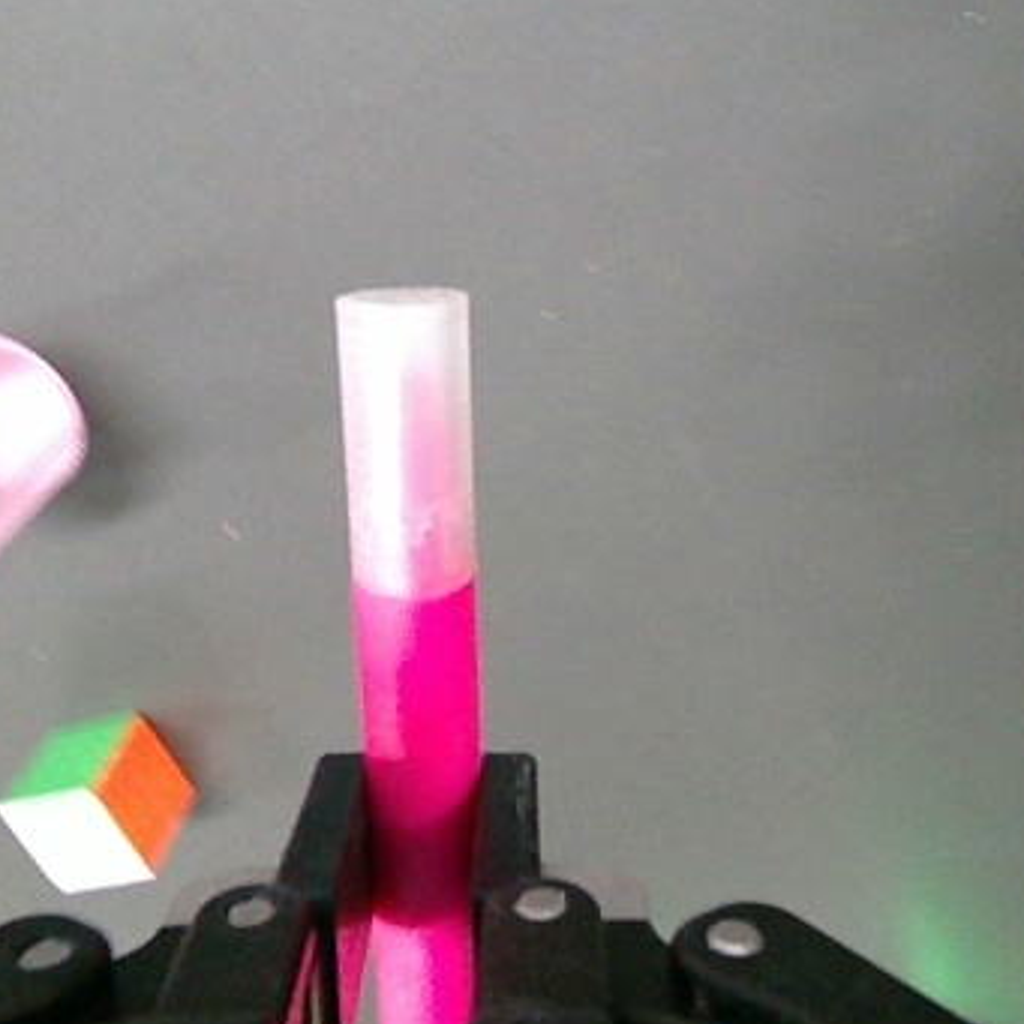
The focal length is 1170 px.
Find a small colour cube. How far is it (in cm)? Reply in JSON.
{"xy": [103, 797], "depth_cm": 58.4}
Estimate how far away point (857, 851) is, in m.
0.586
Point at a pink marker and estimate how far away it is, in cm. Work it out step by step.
Pixel: (403, 337)
Edges: (360, 716), (477, 712)
Apparent size = sqrt((477 - 360)**2 + (716 - 712)**2) = 117 px
Actual size ~ 1.5 cm
Depth = focal length * actual size / apparent size = 1170 * 1.5 / 117 = 15.0 cm
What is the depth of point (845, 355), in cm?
46.2
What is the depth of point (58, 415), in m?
0.522
